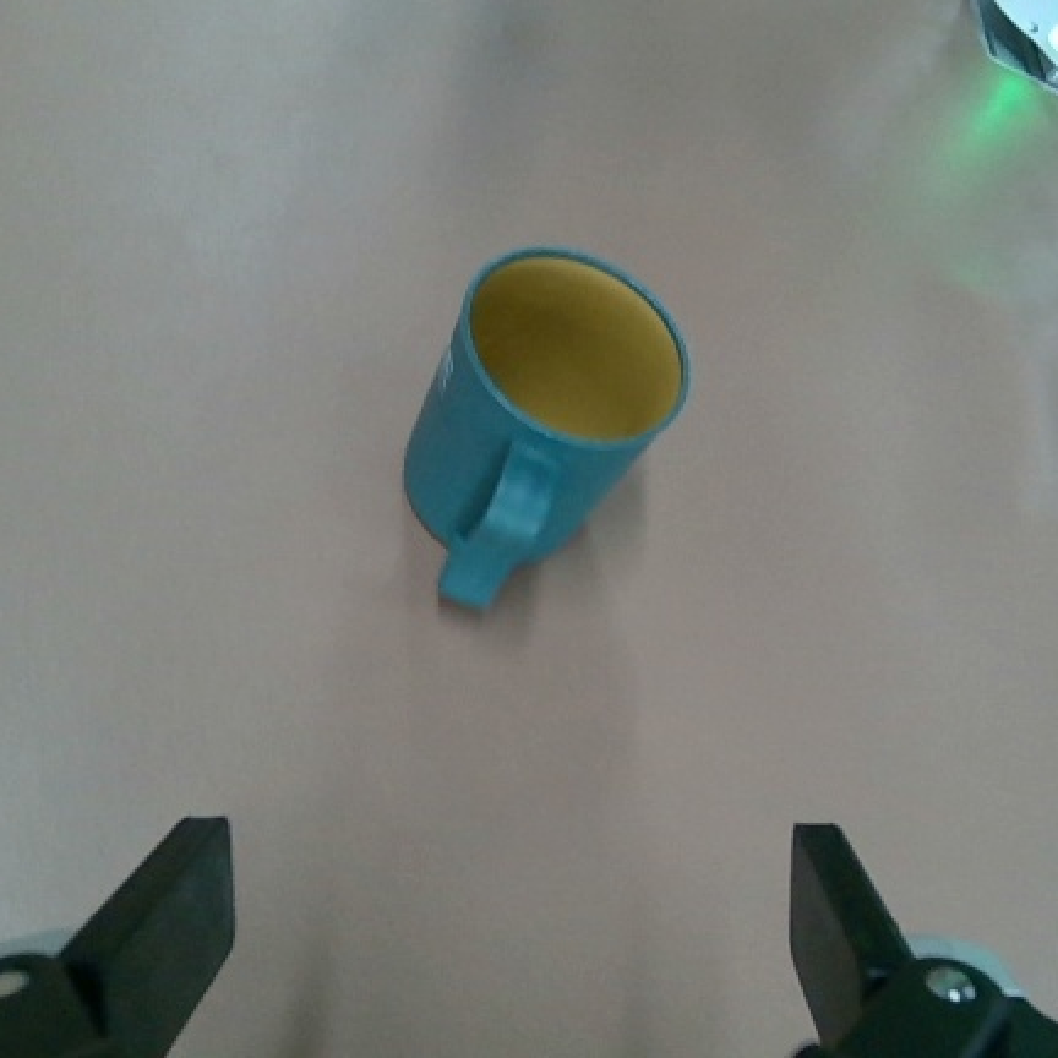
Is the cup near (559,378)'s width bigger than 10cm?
no

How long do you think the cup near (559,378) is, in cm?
11.8cm

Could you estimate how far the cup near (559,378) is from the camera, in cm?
36.7cm

